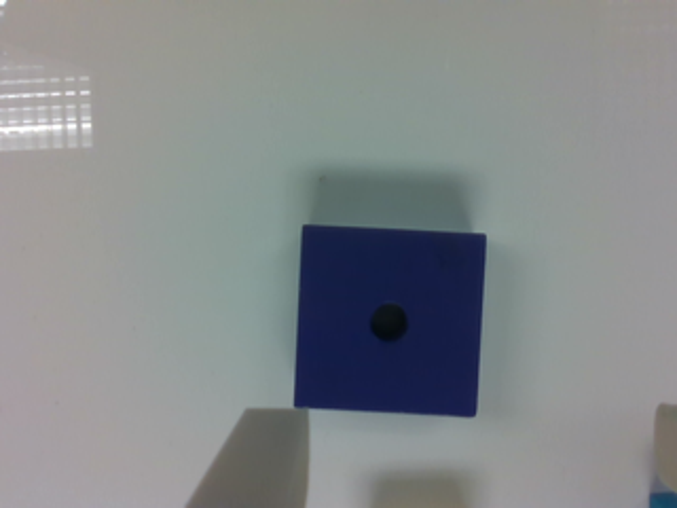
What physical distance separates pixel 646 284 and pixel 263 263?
0.180 meters

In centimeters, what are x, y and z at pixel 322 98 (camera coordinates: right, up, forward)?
(-0.8, 7.2, 30.4)

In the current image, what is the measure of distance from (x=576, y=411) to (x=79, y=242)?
249mm

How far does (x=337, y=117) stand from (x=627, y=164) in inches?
5.37

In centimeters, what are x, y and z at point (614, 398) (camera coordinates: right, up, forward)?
(13.0, -6.9, 30.9)

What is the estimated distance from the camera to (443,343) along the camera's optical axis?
11.08 inches

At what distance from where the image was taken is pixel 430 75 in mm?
303

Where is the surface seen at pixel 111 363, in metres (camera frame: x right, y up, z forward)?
(-0.109, -0.053, 0.312)

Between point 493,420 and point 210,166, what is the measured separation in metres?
0.181

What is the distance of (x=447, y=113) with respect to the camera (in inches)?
11.97

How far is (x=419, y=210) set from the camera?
1.006 feet

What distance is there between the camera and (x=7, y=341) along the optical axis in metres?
0.312

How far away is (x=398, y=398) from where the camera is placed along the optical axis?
0.283 meters

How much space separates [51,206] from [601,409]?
0.910 feet

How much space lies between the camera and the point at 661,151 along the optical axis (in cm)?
30.3

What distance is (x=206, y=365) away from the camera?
0.312 m

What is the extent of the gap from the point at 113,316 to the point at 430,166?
0.167m

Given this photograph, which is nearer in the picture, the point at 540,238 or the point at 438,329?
the point at 438,329

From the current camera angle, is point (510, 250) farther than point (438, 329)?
Yes

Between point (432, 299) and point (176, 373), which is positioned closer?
point (432, 299)

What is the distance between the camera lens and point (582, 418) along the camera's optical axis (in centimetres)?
31.0
